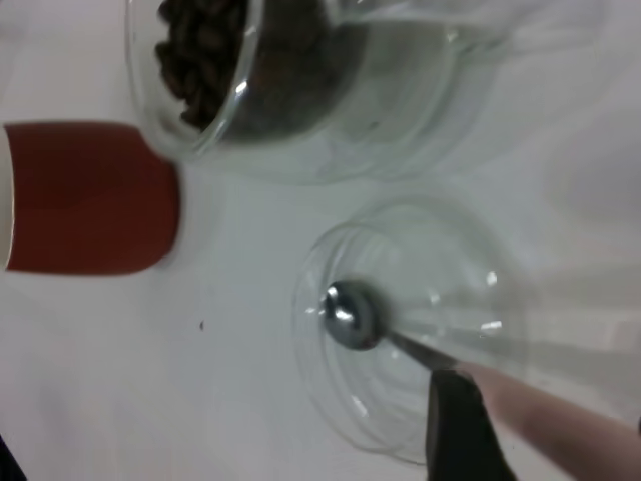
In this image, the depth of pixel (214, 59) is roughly 181mm.
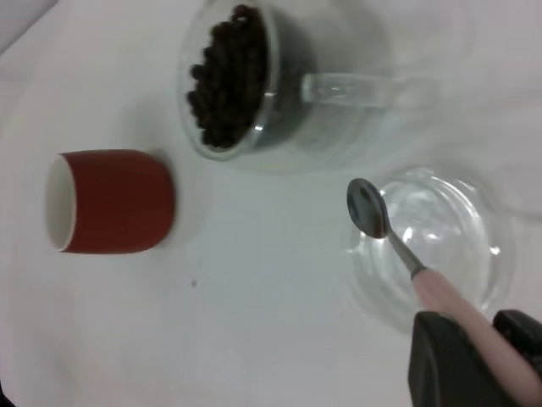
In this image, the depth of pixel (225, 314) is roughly 407mm.
